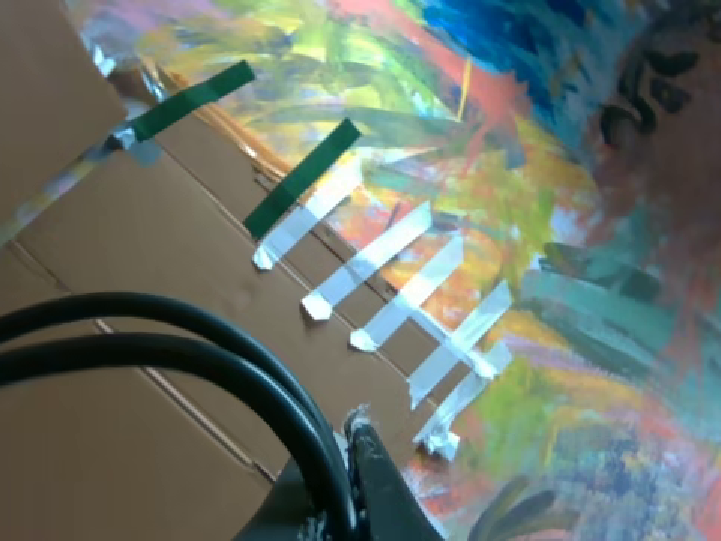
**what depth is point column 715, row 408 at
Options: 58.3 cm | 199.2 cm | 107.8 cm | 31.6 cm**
107.8 cm

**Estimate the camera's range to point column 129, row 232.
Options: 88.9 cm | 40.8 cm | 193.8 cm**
88.9 cm

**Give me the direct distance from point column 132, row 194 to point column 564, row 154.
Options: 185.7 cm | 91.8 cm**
91.8 cm

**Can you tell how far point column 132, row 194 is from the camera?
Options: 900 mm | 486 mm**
900 mm

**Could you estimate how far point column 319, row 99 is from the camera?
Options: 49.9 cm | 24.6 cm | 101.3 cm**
101.3 cm

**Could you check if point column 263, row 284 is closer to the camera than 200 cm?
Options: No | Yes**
Yes

